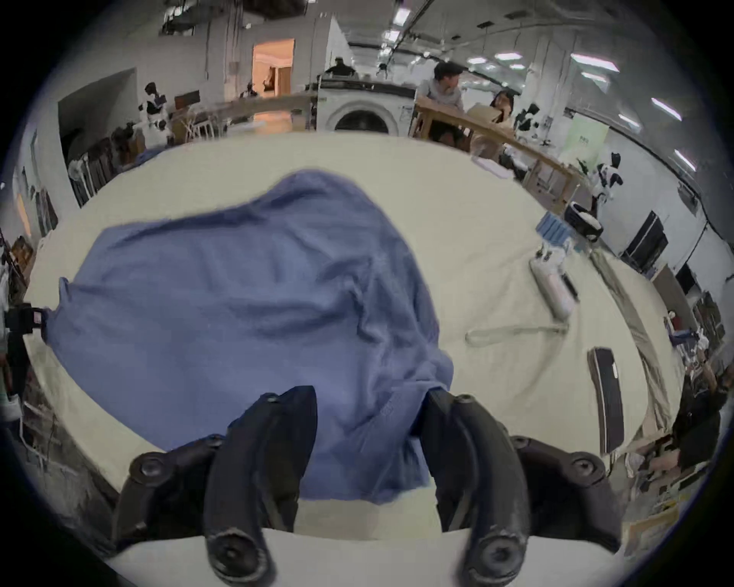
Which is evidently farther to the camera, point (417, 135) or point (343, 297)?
point (417, 135)

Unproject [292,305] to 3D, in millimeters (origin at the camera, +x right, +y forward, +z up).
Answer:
(-58, 162, -9)

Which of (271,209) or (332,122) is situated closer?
(271,209)

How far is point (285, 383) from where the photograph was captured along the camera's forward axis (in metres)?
0.130

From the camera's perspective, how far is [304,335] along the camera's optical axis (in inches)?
6.04

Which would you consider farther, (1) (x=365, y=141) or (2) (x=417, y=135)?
(2) (x=417, y=135)

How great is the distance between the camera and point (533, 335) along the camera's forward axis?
215 mm

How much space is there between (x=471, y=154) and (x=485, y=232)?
205.1 cm

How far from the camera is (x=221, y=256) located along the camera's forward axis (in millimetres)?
226

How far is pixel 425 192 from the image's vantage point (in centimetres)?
40.0

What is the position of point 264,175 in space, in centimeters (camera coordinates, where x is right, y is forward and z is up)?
(-21.6, 38.2, 24.8)

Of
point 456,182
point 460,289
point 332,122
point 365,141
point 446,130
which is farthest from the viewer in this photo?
point 446,130

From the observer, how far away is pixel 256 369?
135 mm

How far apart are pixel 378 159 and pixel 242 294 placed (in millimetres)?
496

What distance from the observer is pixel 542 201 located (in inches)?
105.70

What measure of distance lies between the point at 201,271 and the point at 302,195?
178 mm

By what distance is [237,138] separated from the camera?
680 millimetres

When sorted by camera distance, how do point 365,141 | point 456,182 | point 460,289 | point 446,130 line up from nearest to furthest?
point 460,289, point 456,182, point 365,141, point 446,130

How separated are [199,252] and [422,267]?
0.288 meters

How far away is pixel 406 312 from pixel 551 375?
20.7cm

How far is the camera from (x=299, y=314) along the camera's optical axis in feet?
0.526

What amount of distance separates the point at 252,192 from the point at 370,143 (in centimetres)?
50.1

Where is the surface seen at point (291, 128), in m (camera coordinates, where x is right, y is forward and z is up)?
(-0.612, 1.371, 1.350)
